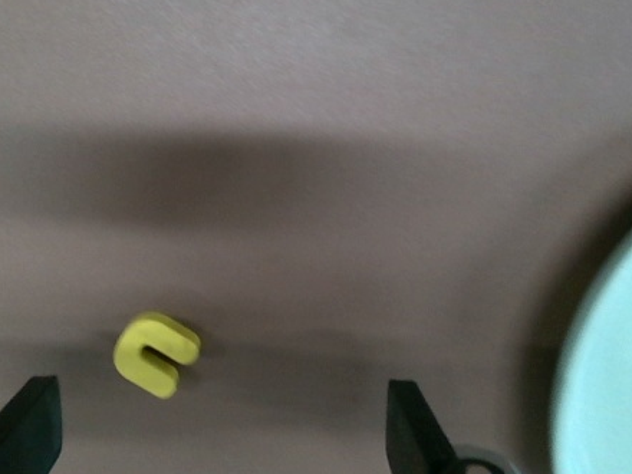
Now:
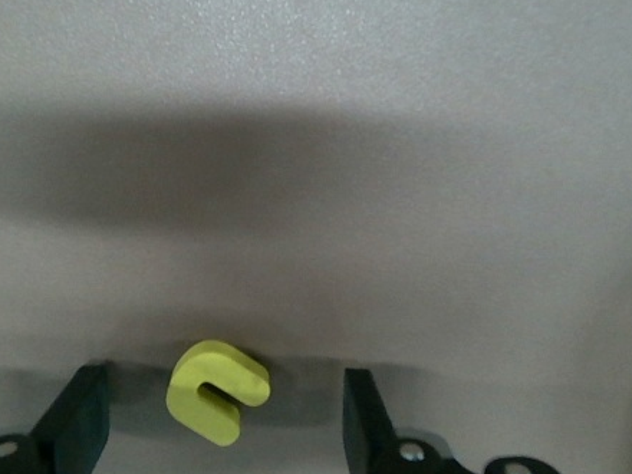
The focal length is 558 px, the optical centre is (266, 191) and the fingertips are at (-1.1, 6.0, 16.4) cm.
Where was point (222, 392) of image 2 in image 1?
[160, 354]
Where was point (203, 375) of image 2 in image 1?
[143, 339]
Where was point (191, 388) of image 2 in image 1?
[135, 350]
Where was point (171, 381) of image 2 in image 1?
[118, 344]
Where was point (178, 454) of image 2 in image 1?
[128, 406]
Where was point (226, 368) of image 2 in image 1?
[162, 333]
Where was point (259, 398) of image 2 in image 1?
[190, 358]
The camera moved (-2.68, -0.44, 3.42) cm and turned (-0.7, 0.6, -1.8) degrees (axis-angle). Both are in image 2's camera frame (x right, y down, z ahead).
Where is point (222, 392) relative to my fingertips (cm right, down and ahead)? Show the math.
Same point in image 1: (160, 354)
Lens distortion: small
Corrected for the turn = (160, 354) rotated by (0.7, -0.6, 1.8) degrees = (149, 343)
Disparity in x = 149 - 222 = -73 px
Pixels from centre = 149 - 266 = -117 px
Depth = (focal length · move right - pixels from centre · move ahead) / disparity = (558 · (-2.68) - (-117) · 3.42) / (-73) = (-1495.44 - (-400.14)) / (-73) = -1095.3 / (-73) = 15.0 cm
Right of the camera = (x - centre x) · depth / focal length = (222 - 266) · 15.0 / 558 = -1.2 cm
Down from the camera = (y - centre y) · depth / focal length = (392 - 191) · 15.0 / 558 = 5.4 cm
From the fingertips = (right, down, depth) - fingertips = (-1.2, 5.4, 15.0) - (-1.1, 6.0, 16.4) = (-0.1, -0.6, -1.4) cm
Between the fingers? yes
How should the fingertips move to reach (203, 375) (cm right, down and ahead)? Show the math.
Same point in image 1: (143, 339)
Lens distortion: small
Corrected for the turn = (143, 339) rotated by (0.7, -0.6, 1.8) degrees = (133, 328)
Disparity in x = 133 - 203 = -70 px
Pixels from centre = 133 - 266 = -133 px
Depth = (focal length · move right - pixels from centre · move ahead) / disparity = (558 · (-2.68) - (-133) · 3.42) / (-70) = (-1495.44 - (-454.86)) / (-70) = -1040.58 / (-70) = 14.9 cm
Right of the camera = (x - centre x) · depth / focal length = (203 - 266) · 14.9 / 558 = -1.7 cm
Down from the camera = (y - centre y) · depth / focal length = (375 - 191) · 14.9 / 558 = 4.9 cm
From the fingertips = (right, down, depth) - fingertips = (-1.7, 4.9, 14.9) - (-1.1, 6.0, 16.4) = (-0.6, -1.1, -1.5) cm
Between the fingers? maybe
